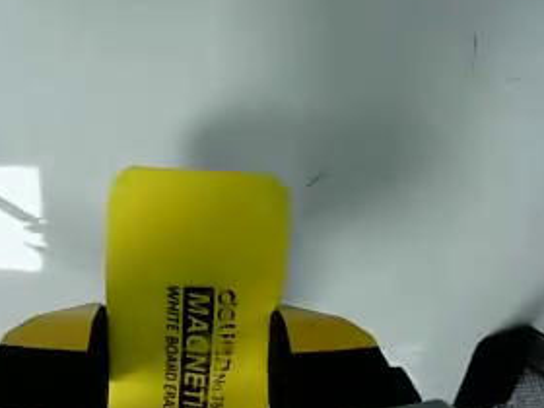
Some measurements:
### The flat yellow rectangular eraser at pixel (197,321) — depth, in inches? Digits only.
4.0

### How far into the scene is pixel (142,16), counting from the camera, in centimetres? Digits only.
16.3

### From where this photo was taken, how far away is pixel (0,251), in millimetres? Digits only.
165

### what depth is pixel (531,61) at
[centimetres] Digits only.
23.2

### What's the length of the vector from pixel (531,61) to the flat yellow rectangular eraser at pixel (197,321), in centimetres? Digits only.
27.0

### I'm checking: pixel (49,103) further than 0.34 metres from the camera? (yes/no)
no

